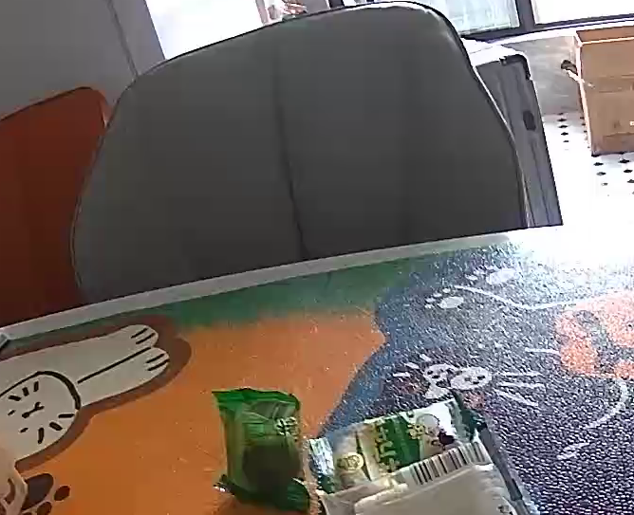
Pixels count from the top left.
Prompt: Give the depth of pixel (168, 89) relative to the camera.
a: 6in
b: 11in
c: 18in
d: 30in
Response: d

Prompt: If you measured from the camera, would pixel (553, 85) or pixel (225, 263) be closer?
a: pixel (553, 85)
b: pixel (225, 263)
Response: b

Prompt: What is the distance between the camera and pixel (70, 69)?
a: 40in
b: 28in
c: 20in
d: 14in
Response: a

